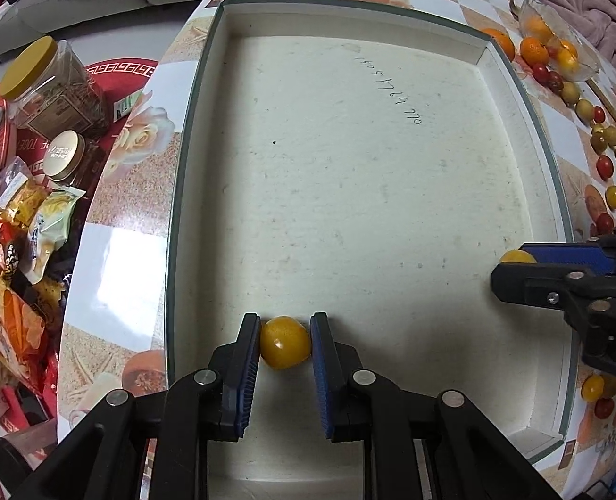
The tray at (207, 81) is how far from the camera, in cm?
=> 13.7 cm
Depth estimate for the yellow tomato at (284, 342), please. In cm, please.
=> 10.8 cm
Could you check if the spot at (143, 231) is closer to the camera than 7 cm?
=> nope
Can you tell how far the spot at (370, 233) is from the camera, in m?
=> 0.140 m
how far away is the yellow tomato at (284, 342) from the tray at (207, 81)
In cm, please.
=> 14.2 cm
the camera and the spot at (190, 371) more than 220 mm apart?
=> nope
